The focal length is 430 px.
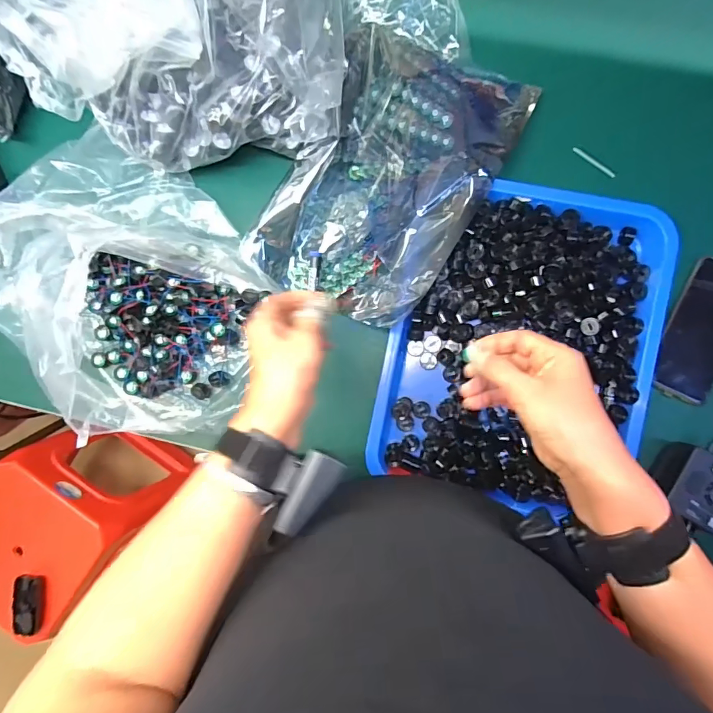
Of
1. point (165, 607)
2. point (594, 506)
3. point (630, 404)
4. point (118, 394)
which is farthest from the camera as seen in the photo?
point (118, 394)

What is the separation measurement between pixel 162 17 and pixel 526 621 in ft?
1.916

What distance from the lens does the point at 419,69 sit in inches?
19.53

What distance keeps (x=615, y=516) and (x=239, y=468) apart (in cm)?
25.8

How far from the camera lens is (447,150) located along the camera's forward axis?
497 millimetres

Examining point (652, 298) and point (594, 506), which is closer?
point (594, 506)

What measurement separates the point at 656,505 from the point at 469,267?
0.313 meters

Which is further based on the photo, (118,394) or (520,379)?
(118,394)

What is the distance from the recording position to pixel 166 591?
0.268 metres

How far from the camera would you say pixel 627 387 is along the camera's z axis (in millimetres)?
503

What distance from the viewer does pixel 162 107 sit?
0.486 metres

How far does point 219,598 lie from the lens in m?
0.278

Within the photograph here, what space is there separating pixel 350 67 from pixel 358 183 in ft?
0.421

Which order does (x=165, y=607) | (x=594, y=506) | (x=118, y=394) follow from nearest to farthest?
(x=165, y=607) → (x=594, y=506) → (x=118, y=394)

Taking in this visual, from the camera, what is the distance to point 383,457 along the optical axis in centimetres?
51.6

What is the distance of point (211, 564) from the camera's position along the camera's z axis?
0.280 m

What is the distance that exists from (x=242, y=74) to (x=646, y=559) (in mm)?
567

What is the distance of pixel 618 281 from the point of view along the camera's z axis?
1.696 feet

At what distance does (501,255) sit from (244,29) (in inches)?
14.20

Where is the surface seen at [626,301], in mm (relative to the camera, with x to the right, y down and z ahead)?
(317, -65, 506)

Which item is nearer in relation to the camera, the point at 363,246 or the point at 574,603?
the point at 574,603

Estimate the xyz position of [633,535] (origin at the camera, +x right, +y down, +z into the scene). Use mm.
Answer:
(182, 117, 283)

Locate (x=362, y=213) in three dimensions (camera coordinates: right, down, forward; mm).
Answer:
(8, -179, 541)
